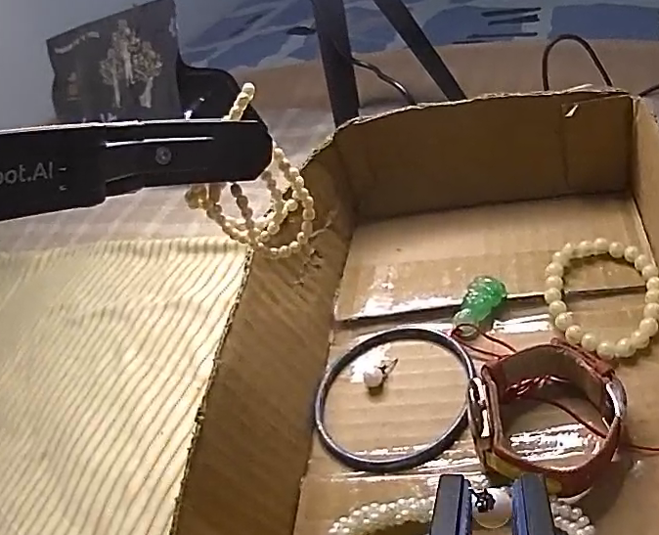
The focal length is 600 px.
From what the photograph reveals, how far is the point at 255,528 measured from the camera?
0.201m

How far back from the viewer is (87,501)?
277mm

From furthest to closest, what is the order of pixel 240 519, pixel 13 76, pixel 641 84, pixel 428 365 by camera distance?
1. pixel 13 76
2. pixel 641 84
3. pixel 428 365
4. pixel 240 519

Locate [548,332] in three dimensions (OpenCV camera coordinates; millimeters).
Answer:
(92, 27, 243)

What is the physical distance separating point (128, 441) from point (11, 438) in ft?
0.377

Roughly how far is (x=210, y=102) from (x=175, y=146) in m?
0.313

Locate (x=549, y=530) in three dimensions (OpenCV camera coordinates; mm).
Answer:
(35, 44, 88)

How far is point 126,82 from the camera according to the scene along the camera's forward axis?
474 millimetres

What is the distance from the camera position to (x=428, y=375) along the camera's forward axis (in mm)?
251

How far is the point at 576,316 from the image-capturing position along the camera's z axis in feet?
0.798

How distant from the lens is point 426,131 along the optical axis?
1.005 ft

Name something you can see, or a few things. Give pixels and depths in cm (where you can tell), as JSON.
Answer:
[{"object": "brown watch", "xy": [553, 417], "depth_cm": 21.3}, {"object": "green pendant", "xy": [482, 297], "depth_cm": 26.0}, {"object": "black bangle", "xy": [392, 395]}, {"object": "pearl bracelet", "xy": [601, 297]}]

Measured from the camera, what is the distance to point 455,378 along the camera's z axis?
245 millimetres

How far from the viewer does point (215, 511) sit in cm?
18.7

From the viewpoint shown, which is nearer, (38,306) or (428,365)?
(428,365)

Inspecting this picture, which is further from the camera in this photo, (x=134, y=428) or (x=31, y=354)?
(x=31, y=354)

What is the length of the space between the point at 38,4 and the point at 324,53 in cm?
58.1

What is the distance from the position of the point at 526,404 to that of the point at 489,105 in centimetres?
15.3
